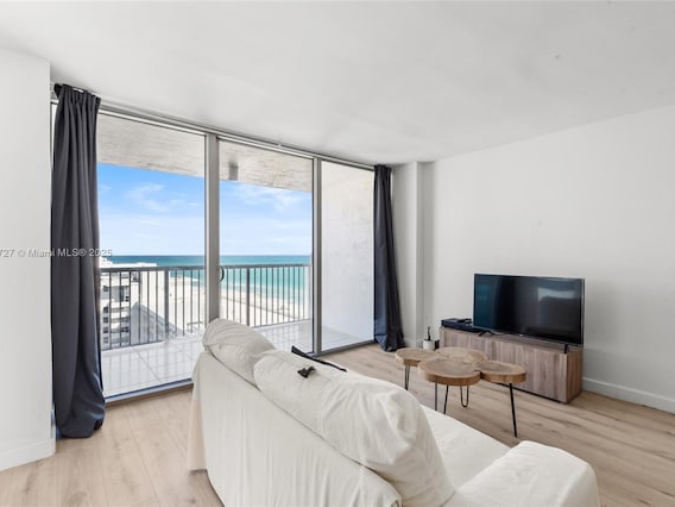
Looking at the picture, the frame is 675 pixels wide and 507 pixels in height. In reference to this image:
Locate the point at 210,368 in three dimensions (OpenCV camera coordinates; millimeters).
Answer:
(-654, 592, 1815)

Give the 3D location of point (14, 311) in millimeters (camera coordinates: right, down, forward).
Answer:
(-1914, 342, 2093)

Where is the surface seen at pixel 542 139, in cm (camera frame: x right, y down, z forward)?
(201, -111, 343)

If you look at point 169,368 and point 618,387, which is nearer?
point 618,387

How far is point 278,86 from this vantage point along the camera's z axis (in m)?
2.45

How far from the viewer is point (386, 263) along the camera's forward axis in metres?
4.53

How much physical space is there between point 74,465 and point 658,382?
4161 mm

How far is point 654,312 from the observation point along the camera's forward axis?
2.79 metres

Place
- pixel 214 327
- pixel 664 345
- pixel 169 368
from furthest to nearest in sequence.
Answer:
1. pixel 169 368
2. pixel 664 345
3. pixel 214 327

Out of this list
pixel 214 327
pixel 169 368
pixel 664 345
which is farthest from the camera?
pixel 169 368

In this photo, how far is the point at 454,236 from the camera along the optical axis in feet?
13.9

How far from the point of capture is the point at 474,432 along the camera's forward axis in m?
1.60

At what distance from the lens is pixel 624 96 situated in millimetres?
2562

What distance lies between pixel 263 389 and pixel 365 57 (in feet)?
6.23

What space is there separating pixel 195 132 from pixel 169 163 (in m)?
0.61

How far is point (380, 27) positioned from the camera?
5.98 feet

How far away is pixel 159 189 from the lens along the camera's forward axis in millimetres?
5969

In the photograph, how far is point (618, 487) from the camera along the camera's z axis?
6.14ft

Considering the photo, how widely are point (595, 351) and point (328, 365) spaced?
2804mm

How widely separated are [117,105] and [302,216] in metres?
2.11

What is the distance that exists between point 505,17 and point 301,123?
180 cm

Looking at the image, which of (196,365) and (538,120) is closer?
(196,365)
